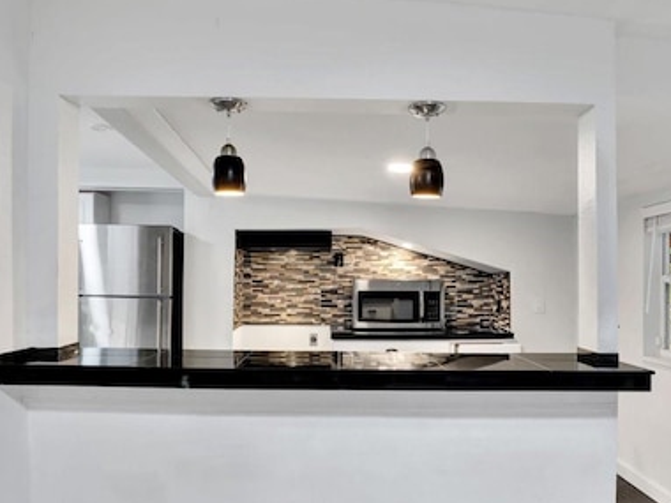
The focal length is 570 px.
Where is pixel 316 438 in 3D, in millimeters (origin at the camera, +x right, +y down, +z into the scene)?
(-63, 637, 1897)

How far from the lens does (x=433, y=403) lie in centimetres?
188

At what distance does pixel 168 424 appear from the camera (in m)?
1.90

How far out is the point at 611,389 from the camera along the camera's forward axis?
1762 millimetres

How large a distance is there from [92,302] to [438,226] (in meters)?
2.85

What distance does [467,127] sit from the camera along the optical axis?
2.66 metres

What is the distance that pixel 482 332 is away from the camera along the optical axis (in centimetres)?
491

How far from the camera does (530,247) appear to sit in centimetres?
487

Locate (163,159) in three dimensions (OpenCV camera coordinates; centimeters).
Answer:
(-97, -51, 322)

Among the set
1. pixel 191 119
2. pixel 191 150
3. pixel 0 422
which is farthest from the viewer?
pixel 191 150

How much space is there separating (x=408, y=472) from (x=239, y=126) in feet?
5.80

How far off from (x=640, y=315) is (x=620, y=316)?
220 mm

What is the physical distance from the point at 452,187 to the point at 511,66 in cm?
215

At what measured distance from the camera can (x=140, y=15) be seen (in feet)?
6.34

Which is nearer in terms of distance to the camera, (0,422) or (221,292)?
(0,422)

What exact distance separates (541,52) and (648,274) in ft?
8.19

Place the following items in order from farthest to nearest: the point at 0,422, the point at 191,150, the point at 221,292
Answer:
the point at 221,292 → the point at 191,150 → the point at 0,422

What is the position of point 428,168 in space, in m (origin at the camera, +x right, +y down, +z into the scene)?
(0.32, -0.28, 1.96)

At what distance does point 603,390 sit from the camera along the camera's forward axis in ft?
5.86

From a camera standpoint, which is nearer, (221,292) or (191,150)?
(191,150)

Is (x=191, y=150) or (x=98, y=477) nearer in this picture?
(x=98, y=477)

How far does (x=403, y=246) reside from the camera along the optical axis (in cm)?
521

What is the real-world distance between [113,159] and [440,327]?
3067 mm
